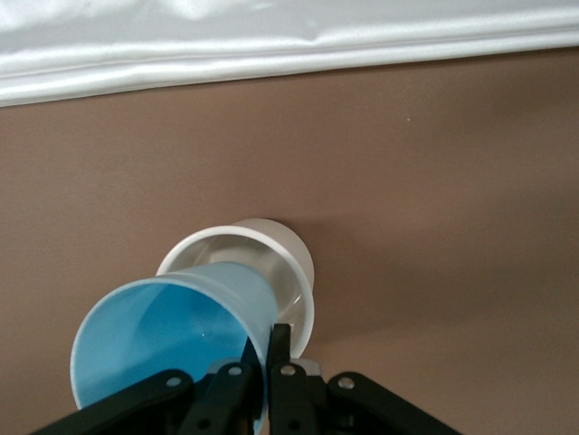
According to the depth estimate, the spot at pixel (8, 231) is 30.4 cm from the camera.
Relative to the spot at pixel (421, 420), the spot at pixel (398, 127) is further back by 16.3 cm.
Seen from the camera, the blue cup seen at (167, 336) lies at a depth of 17.9 cm.
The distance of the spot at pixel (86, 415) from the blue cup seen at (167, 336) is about 8.6 cm.
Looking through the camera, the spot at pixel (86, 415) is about 9.4 cm away.
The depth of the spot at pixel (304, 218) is 27.2 cm.
